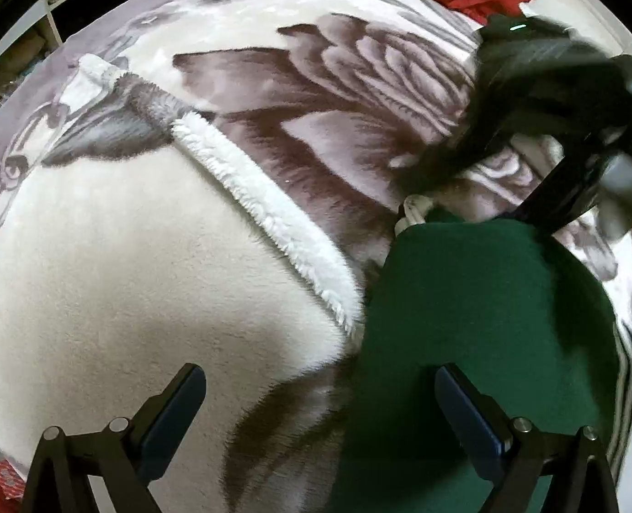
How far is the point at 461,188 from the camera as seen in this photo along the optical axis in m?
0.235

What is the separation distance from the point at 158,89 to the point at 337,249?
196mm

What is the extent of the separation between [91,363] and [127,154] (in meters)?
0.157

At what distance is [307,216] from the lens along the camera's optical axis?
16.8cm

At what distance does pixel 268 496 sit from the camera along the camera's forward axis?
0.128m

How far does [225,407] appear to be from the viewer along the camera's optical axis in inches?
5.59

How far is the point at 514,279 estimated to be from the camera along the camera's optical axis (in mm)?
120

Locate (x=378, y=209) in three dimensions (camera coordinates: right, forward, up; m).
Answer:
(0.045, 0.200, 0.035)

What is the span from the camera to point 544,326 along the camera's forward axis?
10.7 cm

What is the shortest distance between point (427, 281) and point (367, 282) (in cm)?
5.0

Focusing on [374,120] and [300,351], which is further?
[374,120]

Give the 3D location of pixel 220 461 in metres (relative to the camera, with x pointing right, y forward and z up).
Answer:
(-0.060, 0.130, -0.123)

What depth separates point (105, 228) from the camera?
158 millimetres

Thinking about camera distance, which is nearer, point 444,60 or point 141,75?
point 141,75

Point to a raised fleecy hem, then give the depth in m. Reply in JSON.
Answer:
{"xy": [262, 201], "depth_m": 0.162}

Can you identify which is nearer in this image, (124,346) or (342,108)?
(124,346)

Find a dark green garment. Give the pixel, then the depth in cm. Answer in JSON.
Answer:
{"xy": [476, 338], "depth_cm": 11.3}

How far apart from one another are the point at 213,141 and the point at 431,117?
0.220m

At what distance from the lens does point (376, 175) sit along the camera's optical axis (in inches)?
8.24
